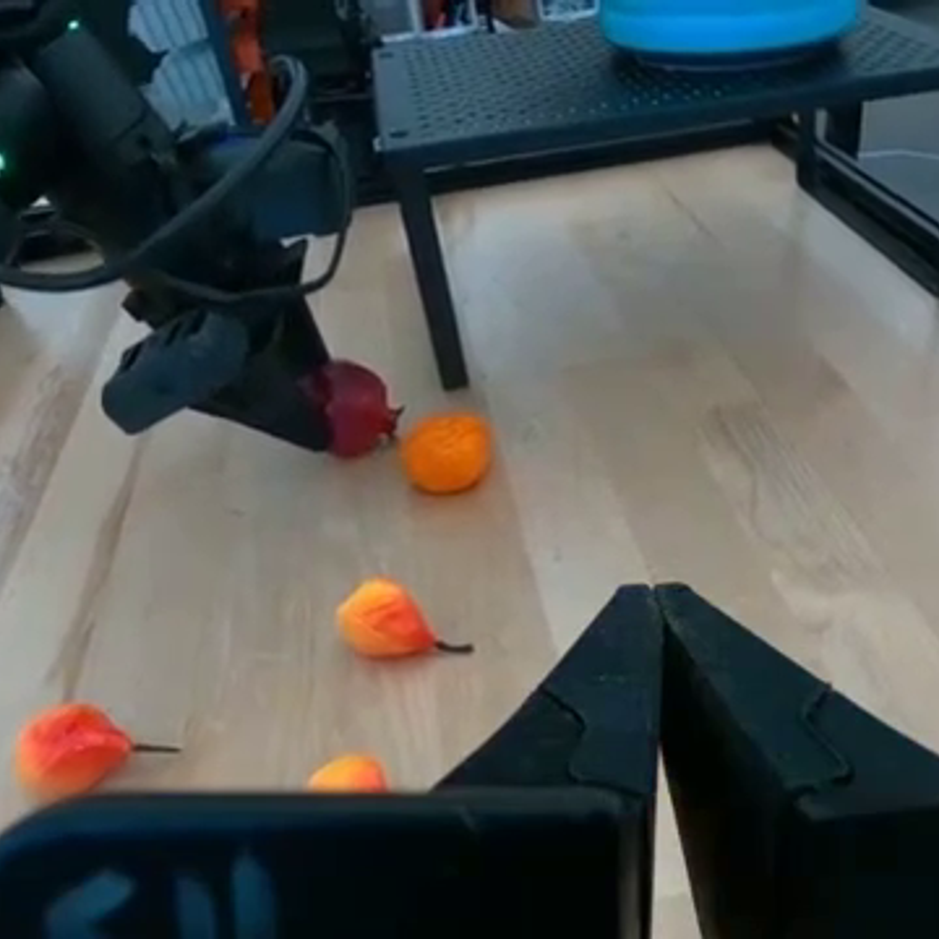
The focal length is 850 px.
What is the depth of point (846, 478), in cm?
39.1
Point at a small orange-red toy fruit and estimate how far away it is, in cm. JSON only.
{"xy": [449, 442], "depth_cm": 39.6}
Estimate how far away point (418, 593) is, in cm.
35.7
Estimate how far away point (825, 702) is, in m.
0.071
